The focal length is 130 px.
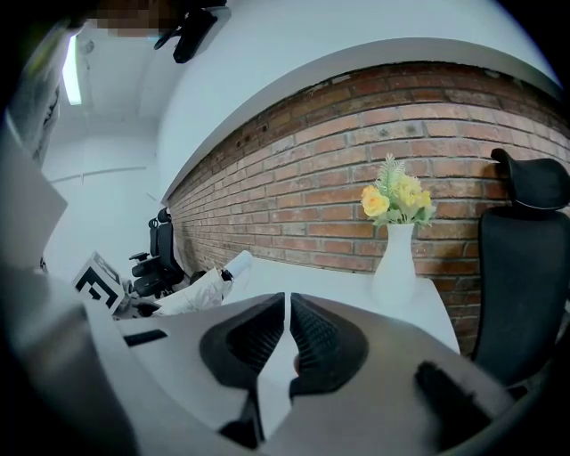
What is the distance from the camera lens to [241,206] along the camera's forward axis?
2.371 ft

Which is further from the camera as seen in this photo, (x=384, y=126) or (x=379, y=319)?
(x=384, y=126)

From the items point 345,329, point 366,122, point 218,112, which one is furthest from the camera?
point 218,112

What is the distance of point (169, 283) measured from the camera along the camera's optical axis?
49.17 inches

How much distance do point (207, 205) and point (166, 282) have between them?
3.844 feet

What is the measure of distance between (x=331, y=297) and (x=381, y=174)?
13.12 inches

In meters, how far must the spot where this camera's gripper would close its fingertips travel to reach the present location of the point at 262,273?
0.477

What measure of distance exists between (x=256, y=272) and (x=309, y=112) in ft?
2.229

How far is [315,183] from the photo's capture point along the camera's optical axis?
1.516 feet

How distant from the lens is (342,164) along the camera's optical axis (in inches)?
15.61

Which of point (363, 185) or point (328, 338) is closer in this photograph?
point (328, 338)

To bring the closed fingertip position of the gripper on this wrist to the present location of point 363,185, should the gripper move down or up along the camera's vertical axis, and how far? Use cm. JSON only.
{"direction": "up", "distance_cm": 18.3}

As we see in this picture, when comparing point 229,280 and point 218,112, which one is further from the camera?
point 218,112

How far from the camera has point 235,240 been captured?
32.63 inches

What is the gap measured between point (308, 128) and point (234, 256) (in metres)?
0.834

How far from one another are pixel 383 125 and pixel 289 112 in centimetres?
35.5

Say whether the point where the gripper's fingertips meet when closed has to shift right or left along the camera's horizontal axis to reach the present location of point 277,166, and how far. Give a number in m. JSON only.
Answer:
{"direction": "left", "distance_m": 0.031}

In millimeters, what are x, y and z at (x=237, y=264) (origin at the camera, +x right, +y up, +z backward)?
(-97, -74, -253)

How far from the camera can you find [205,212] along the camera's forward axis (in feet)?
3.379

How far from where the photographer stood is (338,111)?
1.162 ft

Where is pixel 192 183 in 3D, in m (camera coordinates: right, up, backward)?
(-0.892, 0.419, -1.104)

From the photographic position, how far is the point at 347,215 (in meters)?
0.422

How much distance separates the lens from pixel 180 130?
832 millimetres

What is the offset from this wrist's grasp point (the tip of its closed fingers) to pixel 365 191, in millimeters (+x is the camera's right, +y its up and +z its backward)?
(160, 122, -128)

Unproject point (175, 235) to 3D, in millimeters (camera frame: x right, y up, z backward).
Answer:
(-2038, -142, -2057)

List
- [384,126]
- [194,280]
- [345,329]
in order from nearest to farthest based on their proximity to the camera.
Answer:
[345,329]
[384,126]
[194,280]

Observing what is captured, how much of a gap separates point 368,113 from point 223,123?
0.588m
